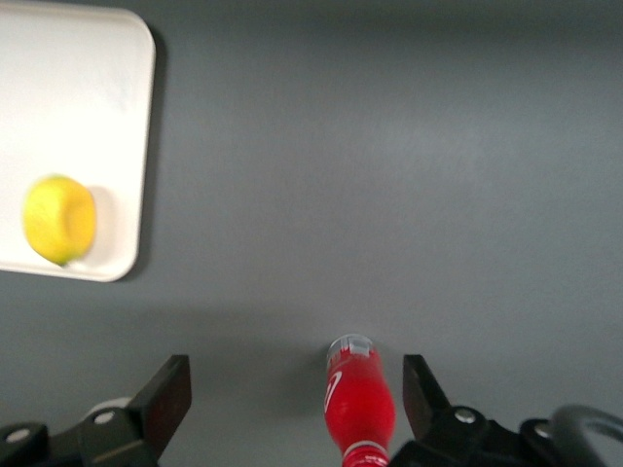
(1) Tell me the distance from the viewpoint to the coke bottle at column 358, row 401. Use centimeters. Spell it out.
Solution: twenty-six centimetres
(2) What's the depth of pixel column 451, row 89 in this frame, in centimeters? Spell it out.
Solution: thirty-seven centimetres
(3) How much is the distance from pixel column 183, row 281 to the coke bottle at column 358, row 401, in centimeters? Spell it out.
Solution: twenty-one centimetres
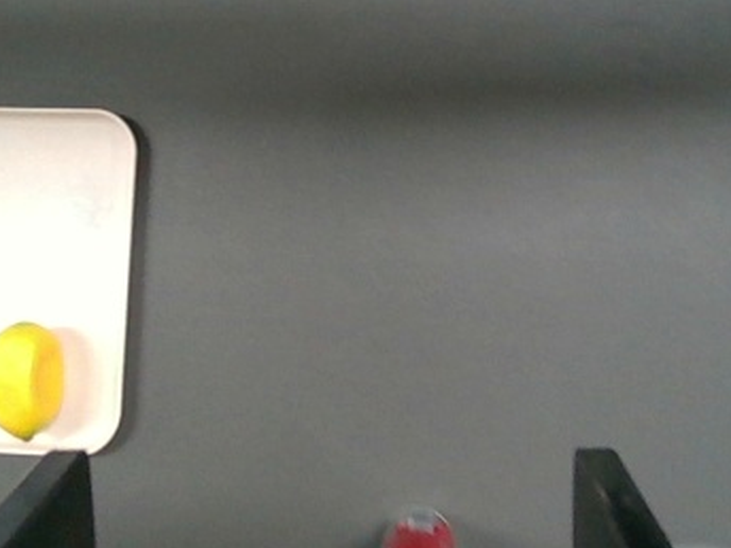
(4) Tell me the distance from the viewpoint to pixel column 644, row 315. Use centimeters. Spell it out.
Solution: sixty-two centimetres
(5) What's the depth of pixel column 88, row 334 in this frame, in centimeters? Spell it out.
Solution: sixty-five centimetres
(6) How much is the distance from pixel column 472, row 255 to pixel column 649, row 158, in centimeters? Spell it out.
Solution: sixteen centimetres
